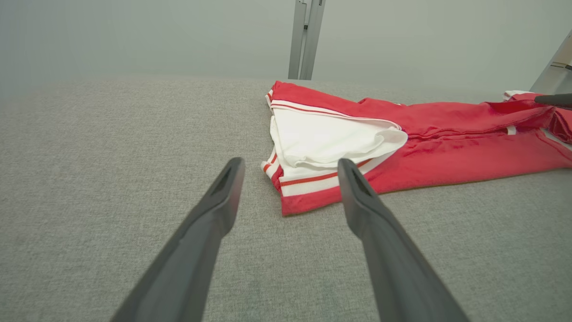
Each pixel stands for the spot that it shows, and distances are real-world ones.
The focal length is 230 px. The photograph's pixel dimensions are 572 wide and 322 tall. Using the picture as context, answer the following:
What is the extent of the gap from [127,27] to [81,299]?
2.333 ft

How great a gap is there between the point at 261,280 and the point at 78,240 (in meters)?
0.14

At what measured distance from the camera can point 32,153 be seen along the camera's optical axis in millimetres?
226

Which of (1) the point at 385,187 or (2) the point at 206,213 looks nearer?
(2) the point at 206,213

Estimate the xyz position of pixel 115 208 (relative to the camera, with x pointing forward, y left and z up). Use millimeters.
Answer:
(188, 141, -40)

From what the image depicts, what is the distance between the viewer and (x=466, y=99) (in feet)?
1.48

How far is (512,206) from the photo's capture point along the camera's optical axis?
0.24 metres

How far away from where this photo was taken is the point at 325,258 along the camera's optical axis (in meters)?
0.18

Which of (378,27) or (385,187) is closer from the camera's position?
(385,187)

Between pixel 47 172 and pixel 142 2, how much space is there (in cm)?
57.7

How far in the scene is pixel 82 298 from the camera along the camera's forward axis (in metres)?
0.14

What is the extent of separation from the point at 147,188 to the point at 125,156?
0.179 feet

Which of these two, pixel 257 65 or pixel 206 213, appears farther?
pixel 257 65

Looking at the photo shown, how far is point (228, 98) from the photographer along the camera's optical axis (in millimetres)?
339

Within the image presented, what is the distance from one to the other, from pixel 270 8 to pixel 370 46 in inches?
13.22

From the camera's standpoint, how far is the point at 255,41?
26.42 inches

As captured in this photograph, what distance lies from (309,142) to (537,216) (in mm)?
250

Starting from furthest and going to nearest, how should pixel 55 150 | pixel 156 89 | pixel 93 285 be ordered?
pixel 156 89 > pixel 55 150 > pixel 93 285

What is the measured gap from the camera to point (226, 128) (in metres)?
0.28

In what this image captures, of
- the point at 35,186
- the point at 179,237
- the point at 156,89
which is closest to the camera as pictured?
the point at 179,237

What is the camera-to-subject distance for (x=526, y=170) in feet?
0.90

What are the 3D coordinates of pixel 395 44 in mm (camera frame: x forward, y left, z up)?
(730, -352, 378)

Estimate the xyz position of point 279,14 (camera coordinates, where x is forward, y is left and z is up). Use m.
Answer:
(0.633, 0.018, 0.413)
